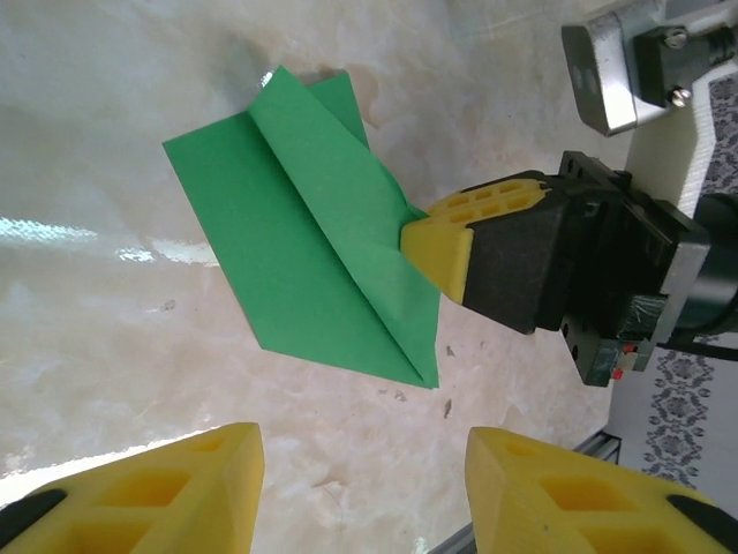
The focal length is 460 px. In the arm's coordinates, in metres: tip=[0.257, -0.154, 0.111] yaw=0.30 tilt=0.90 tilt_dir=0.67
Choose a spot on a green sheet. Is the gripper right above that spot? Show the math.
Green sheet: at (303, 214)
Where the gripper would land: (147, 348)
Offset right in the image ≈ 0.071 m
Offset up in the image ≈ 0.045 m
Image right, in the arm's axes = (cos(yaw), sin(yaw)) = (cos(0.30), sin(0.30)) = (0.955, 0.296)
Image up, in the arm's axes = (-sin(yaw), cos(yaw)) = (-0.296, 0.955)
Move = offset right * image right + offset up * image up = 0.071 * (0.955, 0.296) + 0.045 * (-0.296, 0.955) = (0.054, 0.064) m
Goal = tip + move = (0.257, -0.154) + (0.054, 0.064) = (0.311, -0.090) m
Length of the move = sqrt(0.054^2 + 0.064^2) = 0.084 m
Lined up (within 0.02 m)? 0.084 >= 0.02, so no
